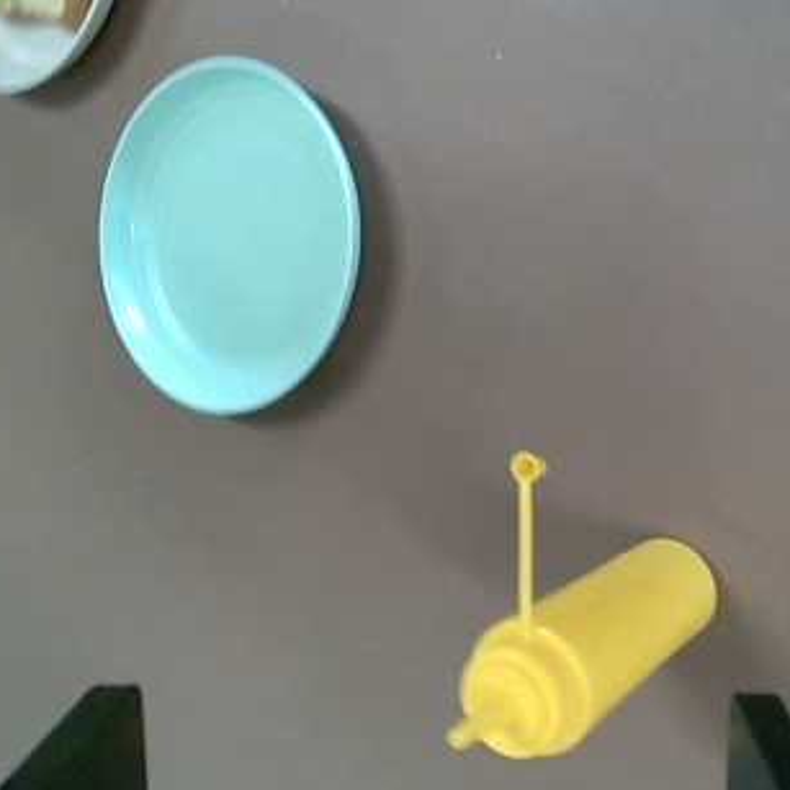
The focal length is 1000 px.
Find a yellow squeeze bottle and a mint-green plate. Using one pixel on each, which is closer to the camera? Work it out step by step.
Yellow squeeze bottle: pixel (575, 649), depth ≈ 33.7 cm
Mint-green plate: pixel (232, 212), depth ≈ 57.8 cm
Depths: 33.7 < 57.8
Closer: yellow squeeze bottle
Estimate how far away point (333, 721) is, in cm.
56.6
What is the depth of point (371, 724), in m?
0.552
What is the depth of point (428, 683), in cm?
53.1
